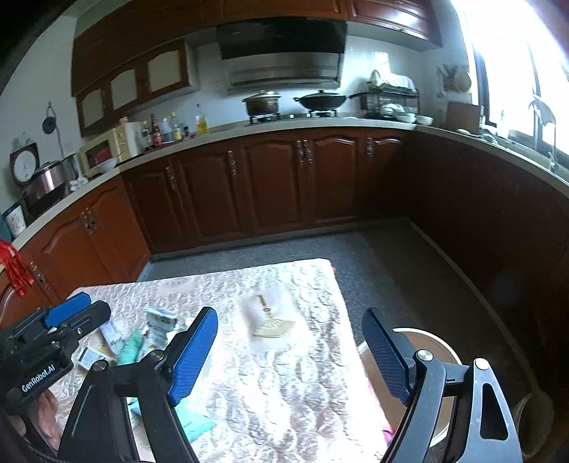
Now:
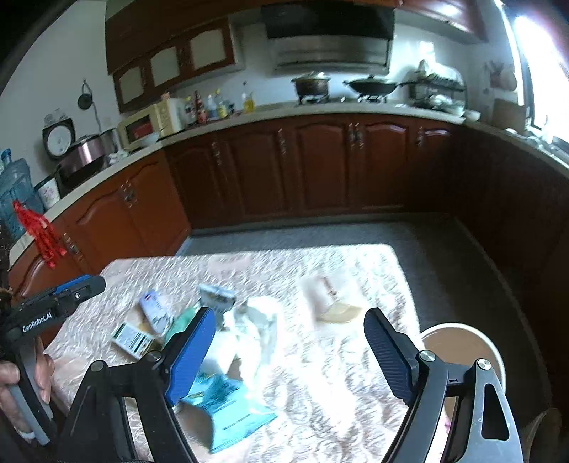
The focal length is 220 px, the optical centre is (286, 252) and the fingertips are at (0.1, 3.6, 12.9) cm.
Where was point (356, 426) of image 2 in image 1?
[291, 433]
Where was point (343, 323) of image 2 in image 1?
[276, 338]
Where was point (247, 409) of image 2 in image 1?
[188, 418]
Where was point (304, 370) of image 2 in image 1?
[241, 382]
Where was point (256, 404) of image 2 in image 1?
[196, 413]
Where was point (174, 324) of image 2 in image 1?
[125, 345]
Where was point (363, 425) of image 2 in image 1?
[297, 432]
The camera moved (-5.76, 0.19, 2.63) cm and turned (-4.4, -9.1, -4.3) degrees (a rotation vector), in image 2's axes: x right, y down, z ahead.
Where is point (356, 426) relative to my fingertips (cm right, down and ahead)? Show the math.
Match in image 1: (291, 433)
Lens distortion: too large to triangulate
Estimated depth: about 18.2 cm
Right of the camera: about 7.9 cm
Down from the camera: about 19.7 cm
From the fingertips = (right, down, depth) - fingertips = (7.9, 19.7, 18.2) - (0.1, 3.6, 12.9) = (7.8, 16.1, 5.3) cm
Between the fingers? no
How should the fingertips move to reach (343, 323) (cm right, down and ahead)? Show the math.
Match in image 1: (276, 338)
Lens distortion: too large to triangulate
Estimated depth: about 31.8 cm
Right of the camera: about 8.7 cm
Down from the camera: about 10.9 cm
From the fingertips = (right, down, depth) - fingertips = (8.7, 10.9, 31.8) - (0.1, 3.6, 12.9) = (8.6, 7.3, 18.9) cm
Between the fingers? no
